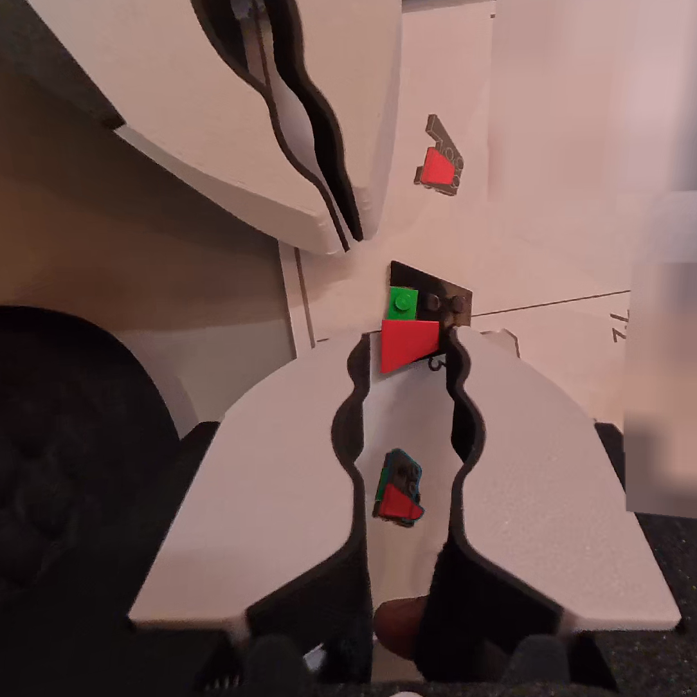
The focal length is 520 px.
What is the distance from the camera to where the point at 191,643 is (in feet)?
0.204

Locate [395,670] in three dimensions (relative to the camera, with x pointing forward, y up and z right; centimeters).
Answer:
(15.4, -10.0, 1.6)

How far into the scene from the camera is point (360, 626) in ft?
0.498

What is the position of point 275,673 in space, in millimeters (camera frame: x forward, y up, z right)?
(57, -36, -7)

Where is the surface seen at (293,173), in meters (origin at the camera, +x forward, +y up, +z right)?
(0.115, 0.037, -0.010)

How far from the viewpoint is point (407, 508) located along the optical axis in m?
0.152

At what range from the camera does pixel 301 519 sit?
0.076 meters

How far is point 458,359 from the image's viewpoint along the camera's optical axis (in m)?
0.116

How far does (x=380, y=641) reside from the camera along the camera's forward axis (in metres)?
0.153

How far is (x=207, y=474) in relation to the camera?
0.283 feet

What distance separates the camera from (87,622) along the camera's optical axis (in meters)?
0.066

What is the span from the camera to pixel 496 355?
4.32 inches
